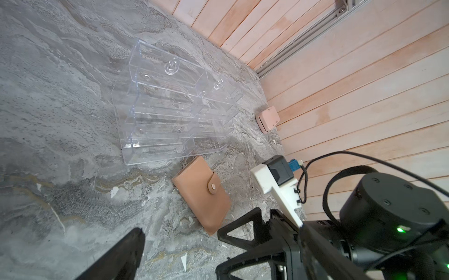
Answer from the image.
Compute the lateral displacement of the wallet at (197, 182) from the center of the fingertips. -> About 3.9 cm left.
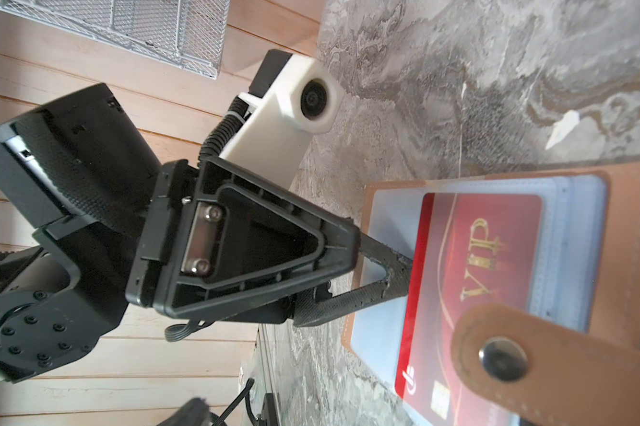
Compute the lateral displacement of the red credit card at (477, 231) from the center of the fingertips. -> About 3.9 cm right.
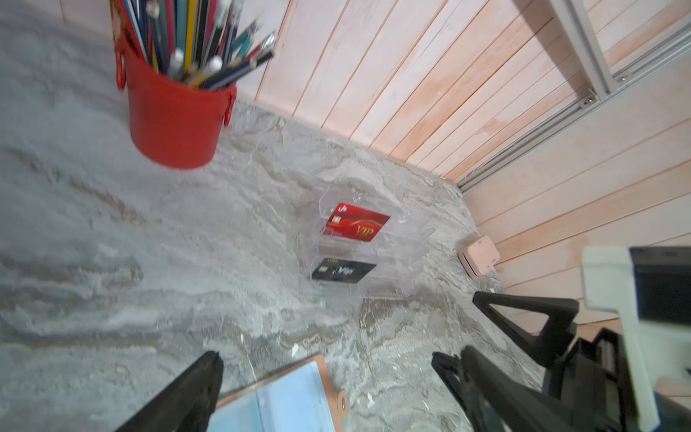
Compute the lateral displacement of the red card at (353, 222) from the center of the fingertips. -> About 1.9 cm right.
